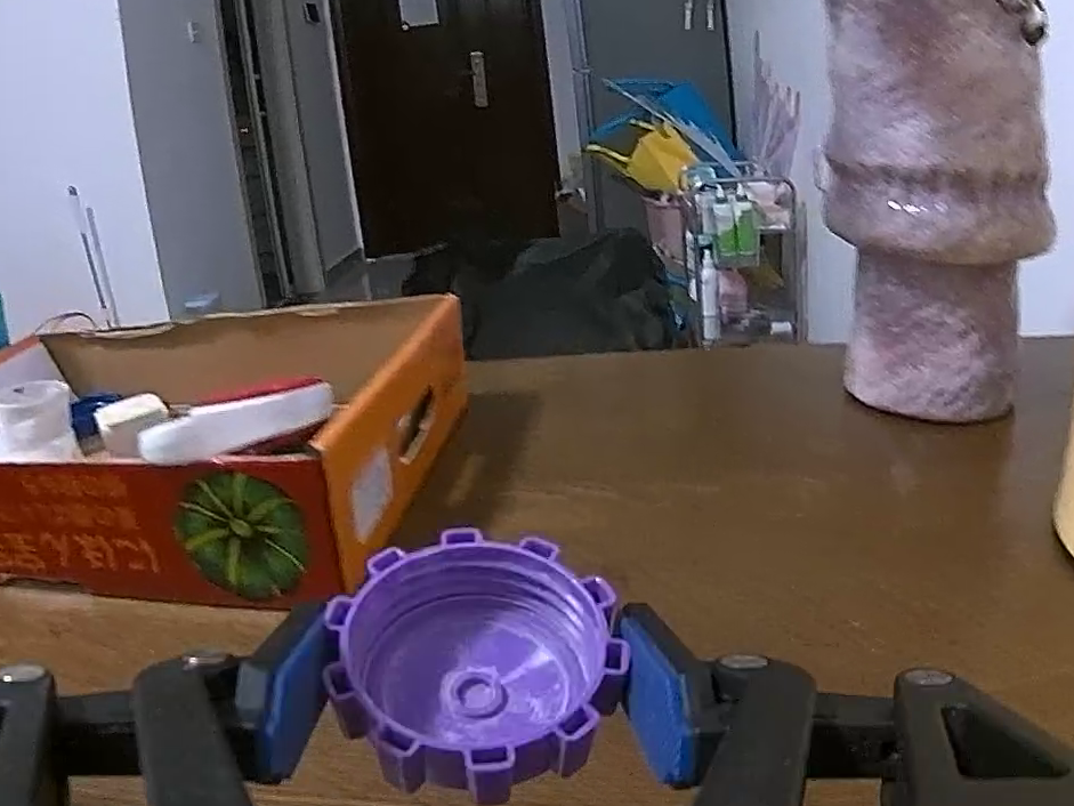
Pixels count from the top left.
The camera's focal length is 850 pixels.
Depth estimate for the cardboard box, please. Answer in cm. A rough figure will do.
about 33 cm
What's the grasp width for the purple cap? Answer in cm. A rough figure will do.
about 4 cm
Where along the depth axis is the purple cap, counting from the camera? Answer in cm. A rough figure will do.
about 14 cm
